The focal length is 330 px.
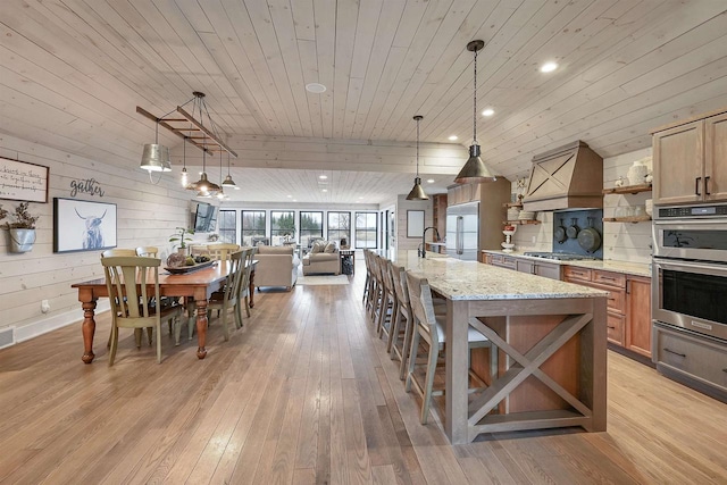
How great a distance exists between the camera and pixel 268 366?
2.98m

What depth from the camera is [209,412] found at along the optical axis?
86.6 inches

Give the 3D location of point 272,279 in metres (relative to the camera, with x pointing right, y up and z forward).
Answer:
(-1.84, -0.75, 6.54)

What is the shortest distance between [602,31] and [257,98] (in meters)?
3.36

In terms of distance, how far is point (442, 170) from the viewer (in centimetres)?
569

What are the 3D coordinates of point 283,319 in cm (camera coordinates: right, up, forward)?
(-111, -107, 452)

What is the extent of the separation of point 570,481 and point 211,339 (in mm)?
3475

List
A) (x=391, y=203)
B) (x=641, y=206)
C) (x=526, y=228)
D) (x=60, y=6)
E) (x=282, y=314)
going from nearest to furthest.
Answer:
(x=60, y=6) < (x=641, y=206) < (x=282, y=314) < (x=526, y=228) < (x=391, y=203)

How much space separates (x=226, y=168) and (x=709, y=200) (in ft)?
21.2

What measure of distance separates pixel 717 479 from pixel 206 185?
4.90 metres

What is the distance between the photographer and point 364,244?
13.6m

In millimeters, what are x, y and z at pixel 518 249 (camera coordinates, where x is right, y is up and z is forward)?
(2824, -124, 5938)

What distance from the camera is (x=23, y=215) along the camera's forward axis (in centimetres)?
352

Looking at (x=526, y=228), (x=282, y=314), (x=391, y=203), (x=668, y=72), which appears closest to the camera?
(x=668, y=72)

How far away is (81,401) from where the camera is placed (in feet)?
7.68

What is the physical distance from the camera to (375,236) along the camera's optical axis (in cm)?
1359

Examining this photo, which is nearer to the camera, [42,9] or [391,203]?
[42,9]

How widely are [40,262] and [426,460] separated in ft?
15.4

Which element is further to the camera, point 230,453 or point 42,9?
point 42,9

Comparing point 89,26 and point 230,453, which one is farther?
point 89,26

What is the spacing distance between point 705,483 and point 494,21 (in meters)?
3.02

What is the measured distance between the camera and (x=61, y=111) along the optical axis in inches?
134

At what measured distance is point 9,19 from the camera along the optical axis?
2270mm
